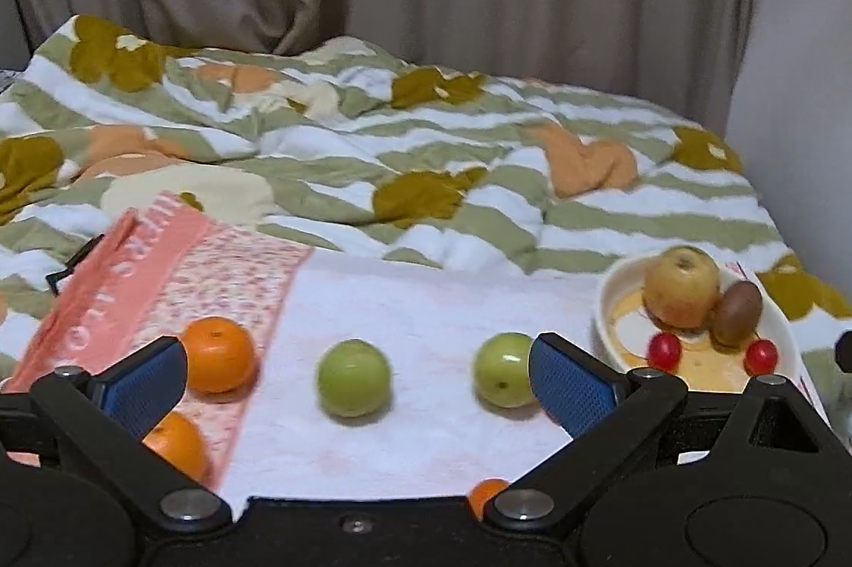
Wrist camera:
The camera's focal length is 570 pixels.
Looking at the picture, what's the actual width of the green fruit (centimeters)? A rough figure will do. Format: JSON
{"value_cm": 5}
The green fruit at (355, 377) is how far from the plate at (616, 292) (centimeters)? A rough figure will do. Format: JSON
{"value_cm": 25}
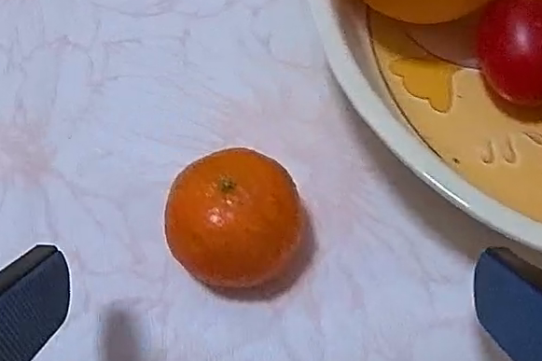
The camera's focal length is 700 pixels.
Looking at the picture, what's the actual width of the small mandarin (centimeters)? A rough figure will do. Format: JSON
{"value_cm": 4}
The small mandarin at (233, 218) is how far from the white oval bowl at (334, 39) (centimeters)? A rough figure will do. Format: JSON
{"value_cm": 6}
